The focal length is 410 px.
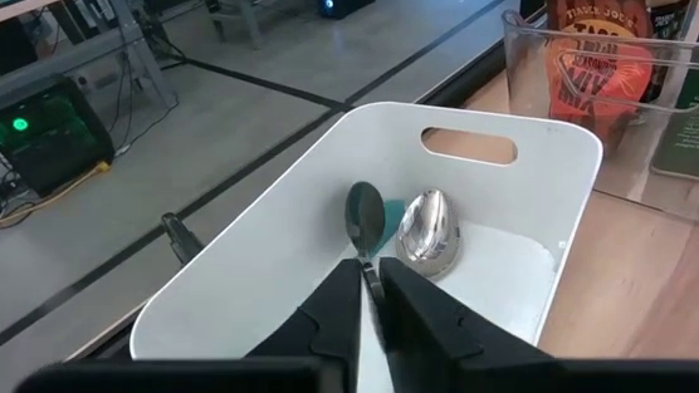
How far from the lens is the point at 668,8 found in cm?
26.8

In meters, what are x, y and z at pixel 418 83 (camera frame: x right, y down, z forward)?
(0.386, -0.639, 2.330)

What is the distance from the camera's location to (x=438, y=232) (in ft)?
0.801

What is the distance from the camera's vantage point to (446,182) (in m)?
0.261

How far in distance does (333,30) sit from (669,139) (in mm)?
3328

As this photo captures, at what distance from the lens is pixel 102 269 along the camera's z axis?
5.226 feet

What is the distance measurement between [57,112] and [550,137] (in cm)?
251.1

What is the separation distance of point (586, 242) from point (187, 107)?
9.157ft

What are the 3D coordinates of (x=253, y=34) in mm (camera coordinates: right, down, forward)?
(-775, -1303, 3270)

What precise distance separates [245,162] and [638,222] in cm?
190.6

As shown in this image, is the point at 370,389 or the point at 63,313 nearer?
the point at 370,389

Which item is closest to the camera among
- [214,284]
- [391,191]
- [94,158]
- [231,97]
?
[214,284]

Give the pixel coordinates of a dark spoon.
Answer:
(363,215)

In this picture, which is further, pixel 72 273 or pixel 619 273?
pixel 72 273

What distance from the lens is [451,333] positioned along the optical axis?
0.066m

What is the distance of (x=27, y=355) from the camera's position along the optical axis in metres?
1.328

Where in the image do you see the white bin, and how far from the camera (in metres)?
(534,191), 0.229 metres

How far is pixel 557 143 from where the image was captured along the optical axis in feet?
0.677

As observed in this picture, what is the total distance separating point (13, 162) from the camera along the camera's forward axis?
1.992 m

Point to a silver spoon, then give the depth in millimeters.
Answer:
[426, 232], 245 millimeters
